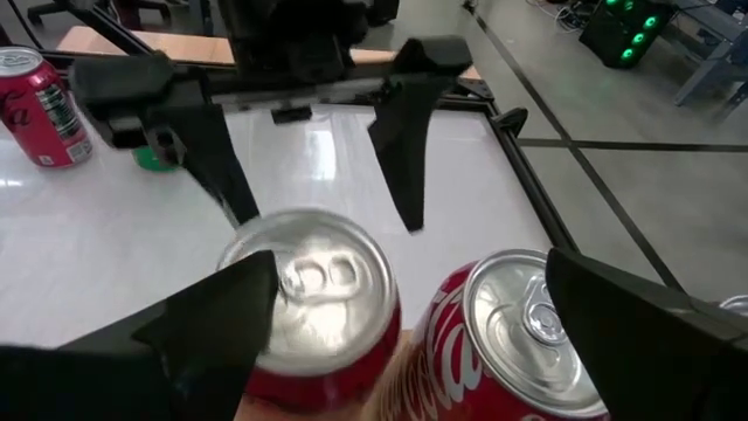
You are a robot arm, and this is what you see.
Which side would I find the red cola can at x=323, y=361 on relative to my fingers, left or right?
left
